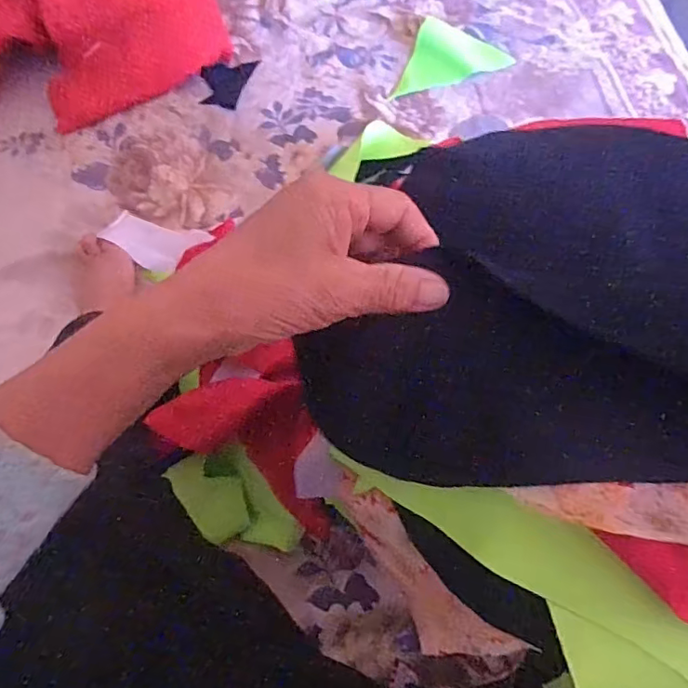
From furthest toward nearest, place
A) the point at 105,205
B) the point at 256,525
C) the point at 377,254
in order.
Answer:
1. the point at 105,205
2. the point at 256,525
3. the point at 377,254

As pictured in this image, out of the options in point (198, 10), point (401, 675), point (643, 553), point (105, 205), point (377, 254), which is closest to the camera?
point (643, 553)

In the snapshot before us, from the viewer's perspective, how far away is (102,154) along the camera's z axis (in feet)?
2.410

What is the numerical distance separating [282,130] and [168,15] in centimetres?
24.7

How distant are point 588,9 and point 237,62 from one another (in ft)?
1.791

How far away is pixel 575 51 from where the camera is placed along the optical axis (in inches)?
31.55

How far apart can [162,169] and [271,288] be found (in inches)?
23.11

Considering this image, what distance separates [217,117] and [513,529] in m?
0.705

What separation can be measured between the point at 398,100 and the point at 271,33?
23.8 cm

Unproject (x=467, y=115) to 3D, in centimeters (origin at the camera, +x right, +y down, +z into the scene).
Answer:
(17.5, -32.5, 76.6)

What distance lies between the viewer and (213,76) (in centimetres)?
79.1

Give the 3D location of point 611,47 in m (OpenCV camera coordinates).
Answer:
(0.396, -0.439, 0.799)

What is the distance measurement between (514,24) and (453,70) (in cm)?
13.9

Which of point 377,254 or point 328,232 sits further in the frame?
point 377,254

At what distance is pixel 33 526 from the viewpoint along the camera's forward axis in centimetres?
21.9

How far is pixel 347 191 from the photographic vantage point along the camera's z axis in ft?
0.747

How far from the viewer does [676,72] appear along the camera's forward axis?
78.0 centimetres

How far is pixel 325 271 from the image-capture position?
22.0 centimetres

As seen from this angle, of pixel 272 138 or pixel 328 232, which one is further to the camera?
pixel 272 138

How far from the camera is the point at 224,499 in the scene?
0.527 meters

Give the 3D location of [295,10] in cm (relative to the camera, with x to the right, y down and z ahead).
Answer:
(-7.8, -53.0, 85.7)

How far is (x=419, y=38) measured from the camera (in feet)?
2.615

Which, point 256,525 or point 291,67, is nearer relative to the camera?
point 256,525
